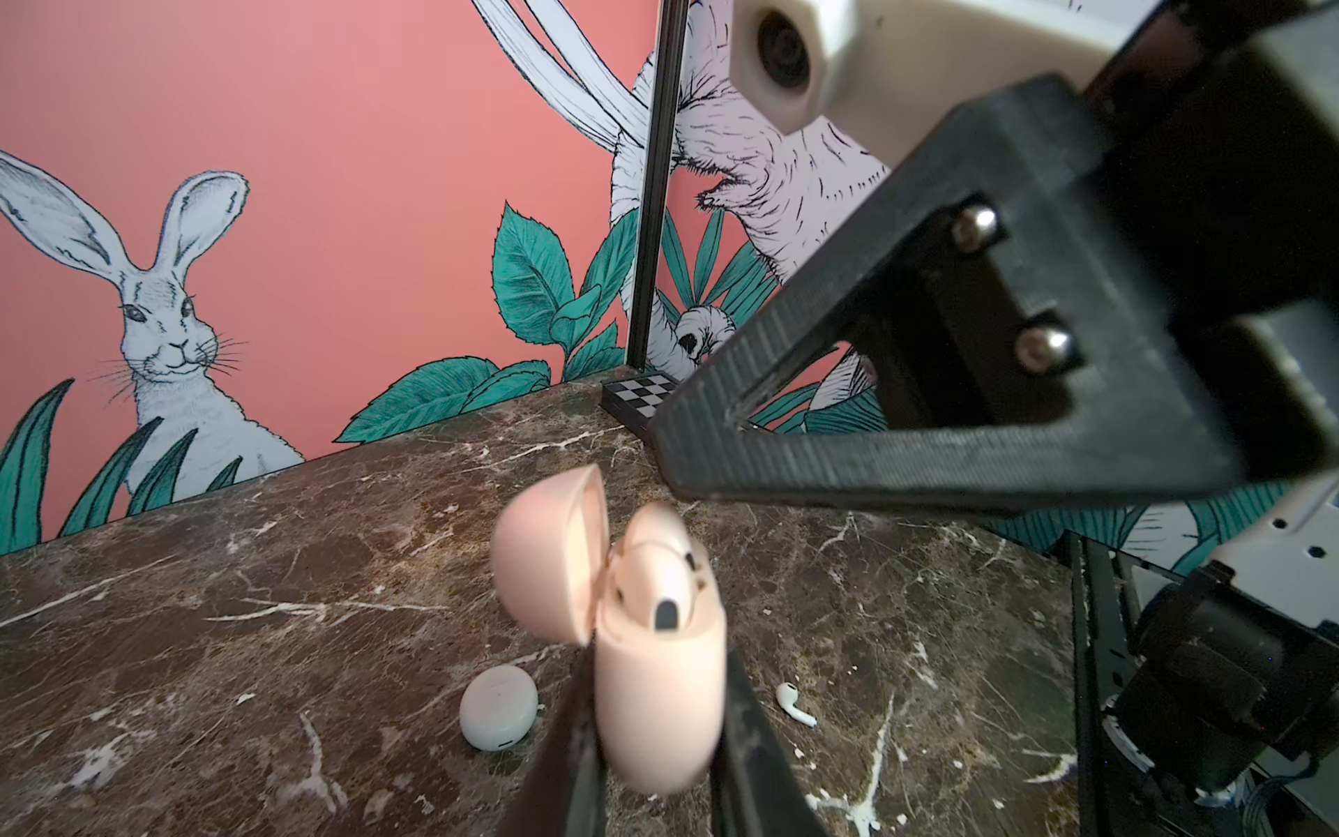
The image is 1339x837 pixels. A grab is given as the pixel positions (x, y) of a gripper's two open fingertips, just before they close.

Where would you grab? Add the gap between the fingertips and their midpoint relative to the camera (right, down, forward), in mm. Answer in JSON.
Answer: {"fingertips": [[453, 698], [534, 727]], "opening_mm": 60, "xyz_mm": [-109, 195, 317]}

